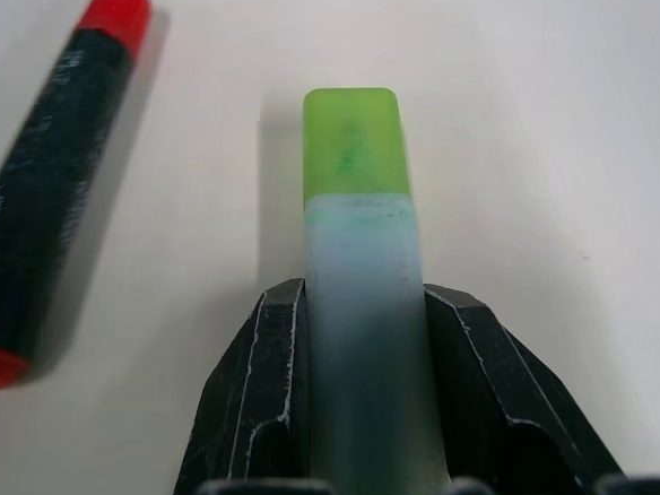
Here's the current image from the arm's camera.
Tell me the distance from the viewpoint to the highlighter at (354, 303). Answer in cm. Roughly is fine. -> It's 8 centimeters away.
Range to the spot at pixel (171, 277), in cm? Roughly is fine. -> Roughly 11 centimeters.
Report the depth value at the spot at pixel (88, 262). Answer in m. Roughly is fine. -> Depth: 0.11 meters.
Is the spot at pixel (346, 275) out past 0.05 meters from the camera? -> Yes.
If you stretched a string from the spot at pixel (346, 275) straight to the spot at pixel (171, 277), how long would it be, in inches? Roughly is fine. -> Best guess: 2 inches.
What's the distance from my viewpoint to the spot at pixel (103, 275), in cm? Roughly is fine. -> 11 centimeters.
